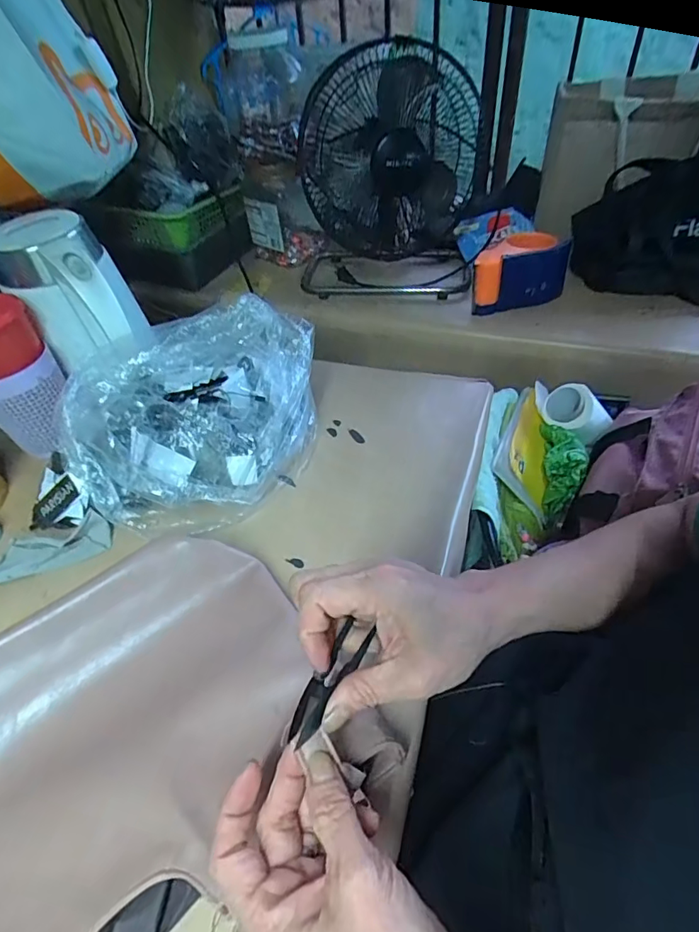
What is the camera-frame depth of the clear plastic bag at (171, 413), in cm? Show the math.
Edges: (58, 416), (316, 416)
Physical size across the view ≈ 27.2 cm
Size in pixels = 316 − 58 = 258 px
Focal length ≈ 490 px
Depth = focal length × physical size ÷ size in pixels = 490 × 27.2 ÷ 258 = 51.7 cm
